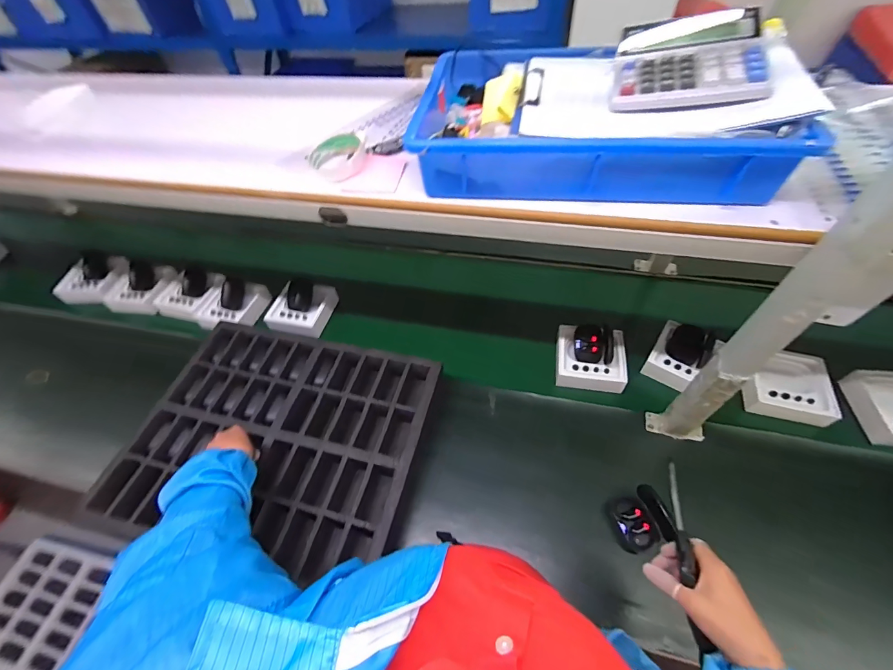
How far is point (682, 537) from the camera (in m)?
0.45
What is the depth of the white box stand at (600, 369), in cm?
81.9
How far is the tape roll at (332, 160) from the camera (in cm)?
55.2
